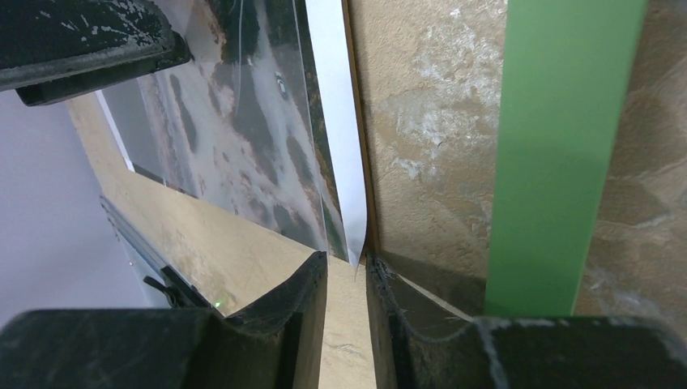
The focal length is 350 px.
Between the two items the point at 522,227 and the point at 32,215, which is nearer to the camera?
the point at 522,227

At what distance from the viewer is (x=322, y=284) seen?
0.124 metres

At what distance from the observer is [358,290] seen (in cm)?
17.4

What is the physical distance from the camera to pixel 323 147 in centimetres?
13.8

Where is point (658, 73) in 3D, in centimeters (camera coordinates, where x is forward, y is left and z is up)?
(6.9, -6.1, 2.5)

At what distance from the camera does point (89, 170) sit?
51.3 cm

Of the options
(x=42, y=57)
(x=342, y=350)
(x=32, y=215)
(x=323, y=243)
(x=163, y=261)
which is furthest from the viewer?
(x=32, y=215)

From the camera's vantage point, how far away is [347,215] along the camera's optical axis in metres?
0.146

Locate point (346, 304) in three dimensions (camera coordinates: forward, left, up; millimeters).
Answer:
(186, 2, -56)

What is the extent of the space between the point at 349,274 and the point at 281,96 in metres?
0.088

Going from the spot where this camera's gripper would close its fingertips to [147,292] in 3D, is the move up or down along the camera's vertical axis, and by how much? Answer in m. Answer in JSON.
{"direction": "down", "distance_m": 0.143}

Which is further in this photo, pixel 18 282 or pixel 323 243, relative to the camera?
pixel 18 282

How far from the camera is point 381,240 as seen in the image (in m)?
0.146

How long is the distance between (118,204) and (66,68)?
432 mm

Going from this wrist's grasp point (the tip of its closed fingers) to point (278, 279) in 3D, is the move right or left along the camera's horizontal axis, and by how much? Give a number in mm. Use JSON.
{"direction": "left", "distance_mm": 45}

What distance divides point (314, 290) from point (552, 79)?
0.077 meters

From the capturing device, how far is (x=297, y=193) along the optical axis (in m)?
0.165

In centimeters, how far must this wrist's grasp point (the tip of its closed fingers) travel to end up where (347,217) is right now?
1.9

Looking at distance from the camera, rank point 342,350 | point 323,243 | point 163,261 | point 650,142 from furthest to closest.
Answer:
point 163,261, point 342,350, point 323,243, point 650,142

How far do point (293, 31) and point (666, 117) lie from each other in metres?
0.108

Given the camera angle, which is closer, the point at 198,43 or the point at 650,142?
the point at 650,142

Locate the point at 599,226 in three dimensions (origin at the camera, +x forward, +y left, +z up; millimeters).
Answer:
(88, -63, -7)

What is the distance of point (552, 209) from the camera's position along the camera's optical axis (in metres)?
0.075

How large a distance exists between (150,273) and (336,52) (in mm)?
540

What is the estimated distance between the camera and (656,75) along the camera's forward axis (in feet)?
0.228

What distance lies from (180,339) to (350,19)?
0.348ft

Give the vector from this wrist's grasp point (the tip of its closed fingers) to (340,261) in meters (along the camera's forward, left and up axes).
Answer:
(0.023, 0.003, -0.004)
